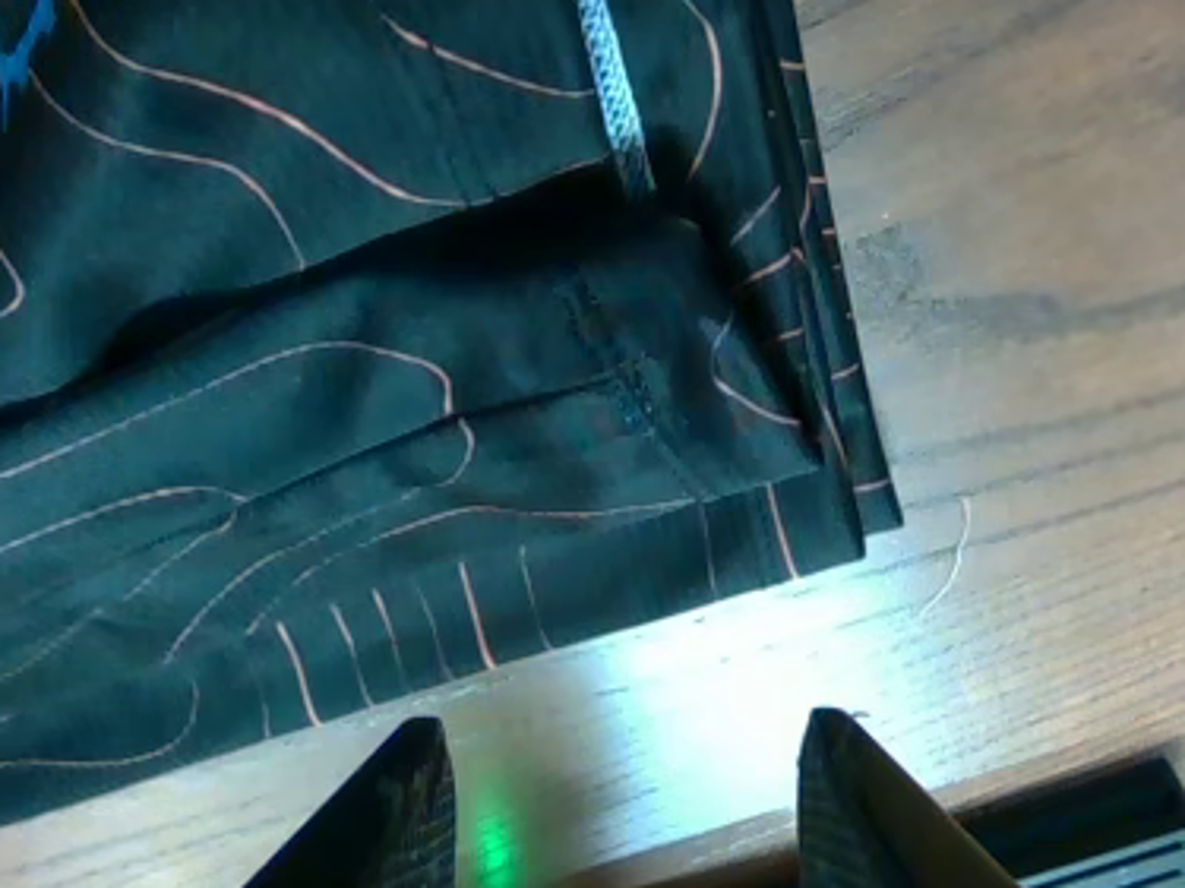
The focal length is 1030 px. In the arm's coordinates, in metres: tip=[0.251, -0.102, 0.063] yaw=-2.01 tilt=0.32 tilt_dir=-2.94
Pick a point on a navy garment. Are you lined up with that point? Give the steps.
Navy garment: pixel (197, 396)
Where the gripper would land: (537, 405)
Error right in the image: about -0.044 m
Error up in the image: about 0.004 m
Image right, in the arm's axes = (cos(yaw), sin(yaw)) = (cos(-2.01), sin(-2.01)) = (-0.425, -0.905)
Image up, in the arm's axes = (-sin(yaw), cos(yaw)) = (0.905, -0.425)
Move = error right * image right + error up * image up = -0.044 * (-0.425, -0.905) + 0.004 * (0.905, -0.425) = (0.022, 0.038) m
Goal = tip + move = (0.251, -0.102) + (0.022, 0.038) = (0.273, -0.064) m
Distance to move = sqrt(0.022^2 + 0.038^2) = 0.044 m
Lined up (within 0.02 m)? 0.044 >= 0.02, so no
